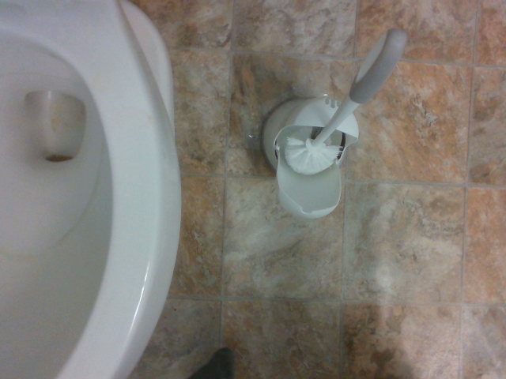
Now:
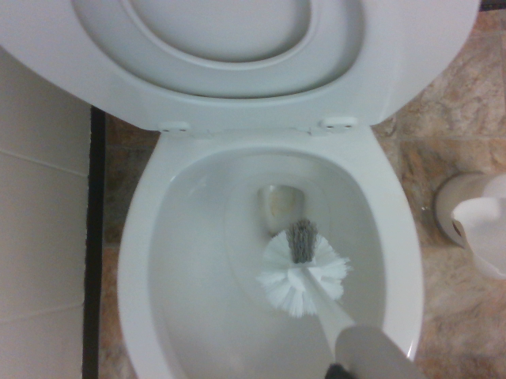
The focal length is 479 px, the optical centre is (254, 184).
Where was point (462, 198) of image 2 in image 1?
[283, 124]
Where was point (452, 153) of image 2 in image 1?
[289, 73]
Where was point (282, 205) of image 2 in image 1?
[69, 118]
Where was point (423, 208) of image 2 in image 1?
[250, 135]
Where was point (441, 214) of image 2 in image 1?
[267, 142]
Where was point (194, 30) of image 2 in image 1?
out of view
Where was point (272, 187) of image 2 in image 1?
[50, 93]
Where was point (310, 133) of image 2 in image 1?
[23, 8]
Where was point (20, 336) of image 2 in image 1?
out of view
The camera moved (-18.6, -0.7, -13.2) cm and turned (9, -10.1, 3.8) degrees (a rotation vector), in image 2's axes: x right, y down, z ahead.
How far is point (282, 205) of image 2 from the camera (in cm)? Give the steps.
Match in image 1: (69, 118)
Lens distortion: small
Without the rotation = (69, 118) rotated by (-9, 10.1, -3.8) degrees = (161, 204)
Shift in x = 161 - 282 = -121 px
Pixels from centre = 161 - 254 = -93 px
Depth = (focal length * move right - pixels from centre * move ahead) / shift = (479 * (-18.6) - (-93) * (-13.2)) / (-121) = (-8909.4 - 1227.6) / (-121) = -10137 / (-121) = 83.8 cm
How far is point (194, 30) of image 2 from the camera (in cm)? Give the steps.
Match in image 1: out of view, so can't triangulate
Depth ≈ 39.7 cm
